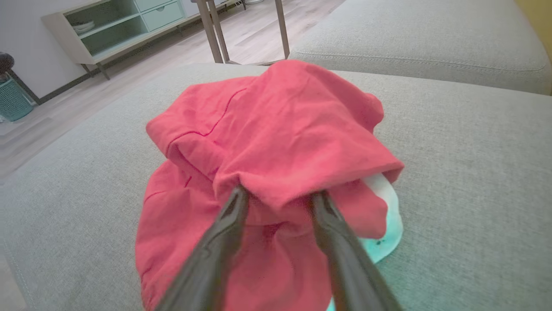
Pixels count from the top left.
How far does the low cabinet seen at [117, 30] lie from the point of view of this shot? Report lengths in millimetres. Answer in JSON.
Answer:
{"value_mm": 1763}
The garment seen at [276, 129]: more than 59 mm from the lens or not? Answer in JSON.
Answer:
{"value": true}
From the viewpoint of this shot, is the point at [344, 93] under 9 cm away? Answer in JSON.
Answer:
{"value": false}
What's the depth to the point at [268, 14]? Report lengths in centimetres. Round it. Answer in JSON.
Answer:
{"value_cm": 230}
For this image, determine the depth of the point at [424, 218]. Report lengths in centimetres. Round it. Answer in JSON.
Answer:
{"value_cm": 15}
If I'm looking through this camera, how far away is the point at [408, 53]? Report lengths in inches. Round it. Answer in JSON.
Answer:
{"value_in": 17}
